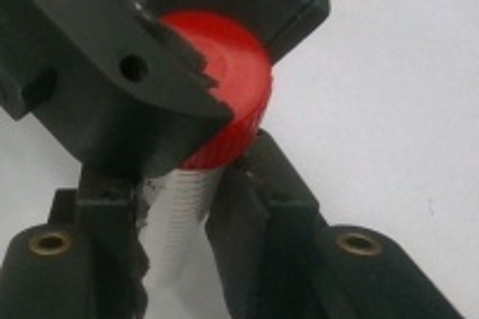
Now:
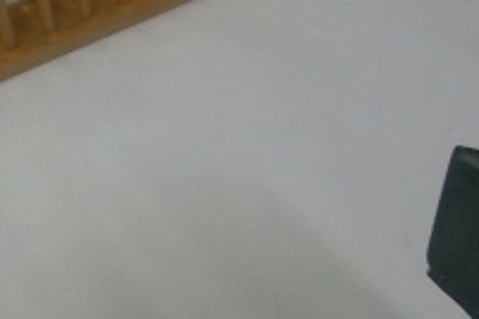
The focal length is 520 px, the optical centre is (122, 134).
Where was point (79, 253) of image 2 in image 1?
hidden
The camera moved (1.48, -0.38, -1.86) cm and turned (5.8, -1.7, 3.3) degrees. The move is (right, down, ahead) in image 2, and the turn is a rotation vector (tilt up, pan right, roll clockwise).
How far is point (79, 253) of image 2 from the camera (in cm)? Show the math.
Match in image 1: hidden, so can't triangulate
Depth ≈ 25.9 cm
